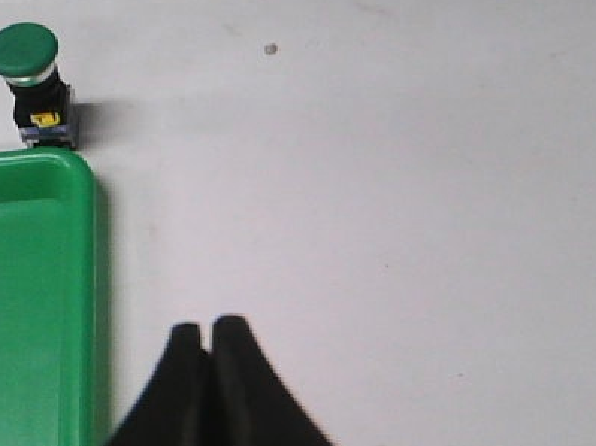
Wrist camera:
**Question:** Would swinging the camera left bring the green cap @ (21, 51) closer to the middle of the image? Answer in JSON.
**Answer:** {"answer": "yes"}

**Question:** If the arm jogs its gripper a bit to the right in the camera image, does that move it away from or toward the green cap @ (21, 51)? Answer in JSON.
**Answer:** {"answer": "away from"}

